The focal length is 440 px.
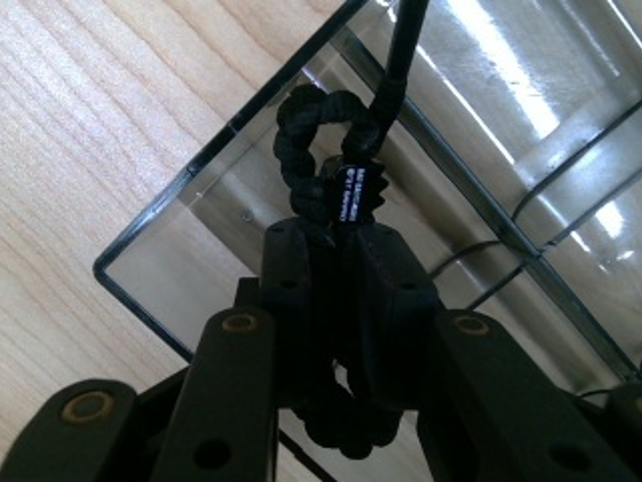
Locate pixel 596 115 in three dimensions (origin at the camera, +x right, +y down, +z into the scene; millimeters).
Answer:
(68, -31, 112)

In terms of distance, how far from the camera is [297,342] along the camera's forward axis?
0.238 ft

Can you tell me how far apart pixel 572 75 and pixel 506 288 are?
5.6cm

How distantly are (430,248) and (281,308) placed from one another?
0.198 feet

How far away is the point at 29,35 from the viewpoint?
0.340 feet

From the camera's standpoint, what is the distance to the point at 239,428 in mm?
49

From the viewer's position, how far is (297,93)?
80 millimetres

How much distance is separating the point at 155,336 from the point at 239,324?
0.232 feet

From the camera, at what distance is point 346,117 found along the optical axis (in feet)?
0.265

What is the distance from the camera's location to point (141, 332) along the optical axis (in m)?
0.126

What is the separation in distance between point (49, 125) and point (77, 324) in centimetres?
5.7

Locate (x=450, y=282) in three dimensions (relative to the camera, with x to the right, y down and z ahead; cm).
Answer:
(3.5, 1.1, 12.3)

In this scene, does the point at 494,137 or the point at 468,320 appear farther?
the point at 494,137

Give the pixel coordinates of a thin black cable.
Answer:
[400,51]

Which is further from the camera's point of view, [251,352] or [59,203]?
[59,203]

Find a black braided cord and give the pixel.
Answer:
(309, 141)

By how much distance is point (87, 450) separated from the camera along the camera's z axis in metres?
0.047

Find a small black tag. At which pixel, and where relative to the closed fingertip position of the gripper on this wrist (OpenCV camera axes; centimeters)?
[350,189], offset (0.4, -1.6, -2.9)

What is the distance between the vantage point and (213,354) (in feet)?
0.198

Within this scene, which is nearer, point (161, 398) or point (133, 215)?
point (161, 398)

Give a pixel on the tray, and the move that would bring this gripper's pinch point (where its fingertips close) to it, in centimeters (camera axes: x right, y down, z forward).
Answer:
(169, 215), offset (-4.3, -1.3, 0.4)
